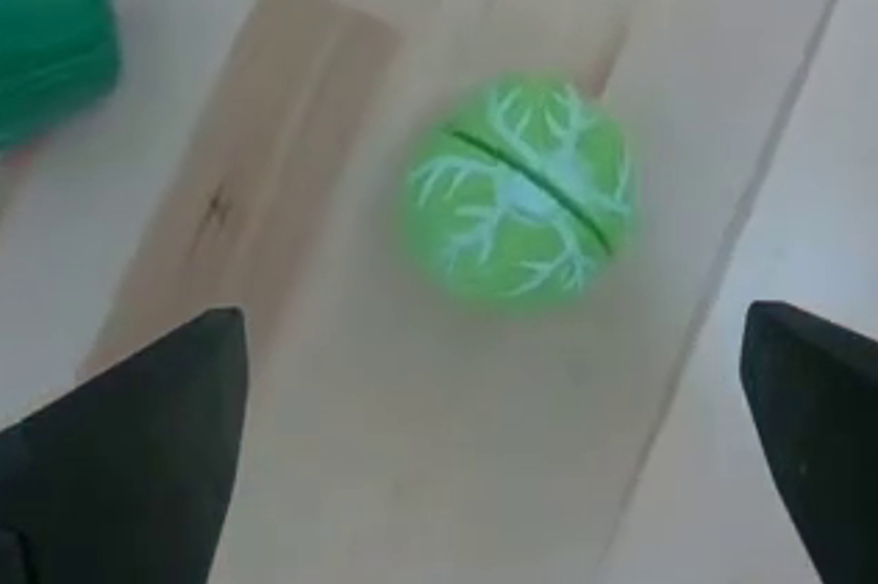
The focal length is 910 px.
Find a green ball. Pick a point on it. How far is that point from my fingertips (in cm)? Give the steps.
Where the fingertips would meet: pixel (500, 339), depth: about 10.9 cm
Green ball: pixel (523, 182), depth: about 17.7 cm
Ahead = object depth - fingertip depth = 17.7 - 10.9 = 6.8 cm
Right of the fingertips: about 1.1 cm
Down from the fingertips: about -1.9 cm
Straight-line distance = sqrt(ahead^2 + right^2 + down^2) = sqrt(6.8^2 + 1.1^2 + (-1.9)^2) = 7.1 cm
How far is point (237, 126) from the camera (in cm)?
22.5
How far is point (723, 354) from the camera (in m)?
0.211
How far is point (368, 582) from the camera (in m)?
0.211
